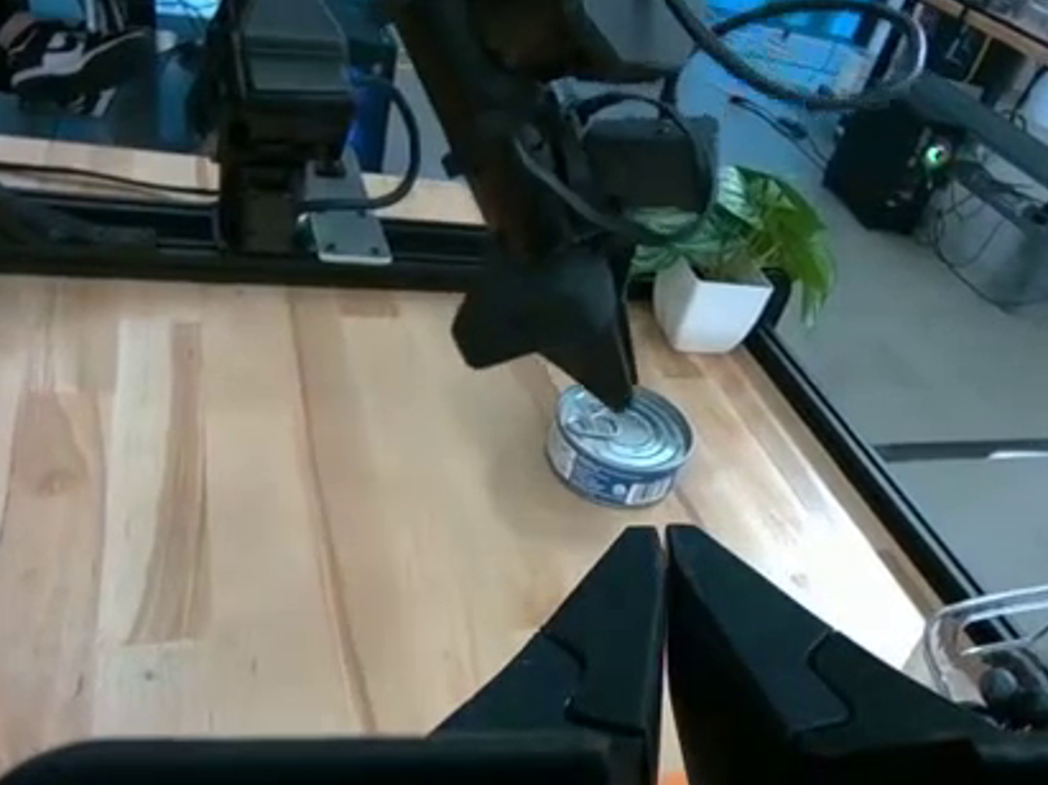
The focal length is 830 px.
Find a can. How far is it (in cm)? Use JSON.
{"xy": [618, 452], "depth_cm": 48.3}
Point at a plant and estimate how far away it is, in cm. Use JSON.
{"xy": [761, 230], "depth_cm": 58.0}
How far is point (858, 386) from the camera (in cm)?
244.7
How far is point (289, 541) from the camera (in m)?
0.41
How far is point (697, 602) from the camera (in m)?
0.09
